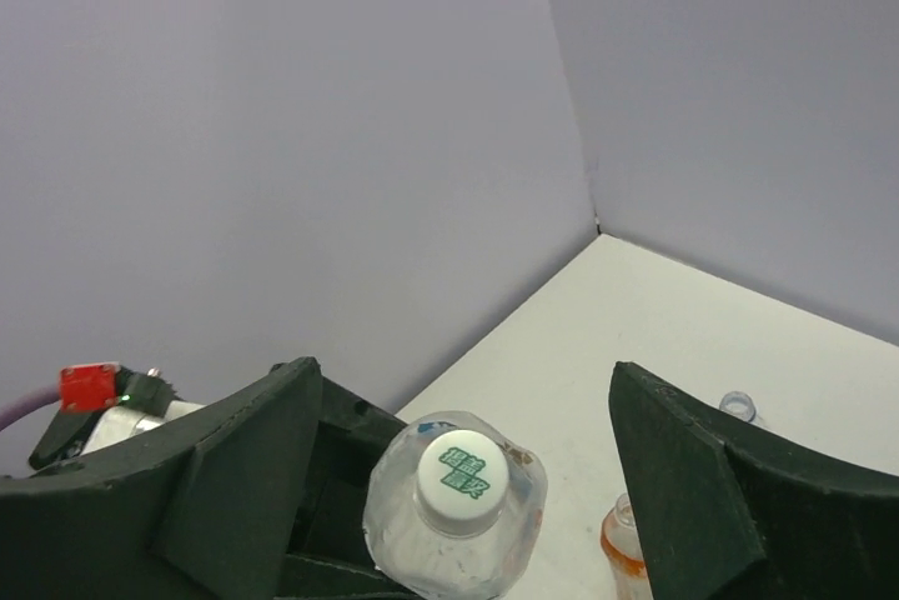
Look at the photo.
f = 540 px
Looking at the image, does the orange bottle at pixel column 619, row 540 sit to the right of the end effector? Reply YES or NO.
YES
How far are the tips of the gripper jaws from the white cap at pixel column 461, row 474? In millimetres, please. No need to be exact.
47 millimeters
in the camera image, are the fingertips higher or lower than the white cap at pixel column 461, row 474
higher
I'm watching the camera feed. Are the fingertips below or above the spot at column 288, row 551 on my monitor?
above
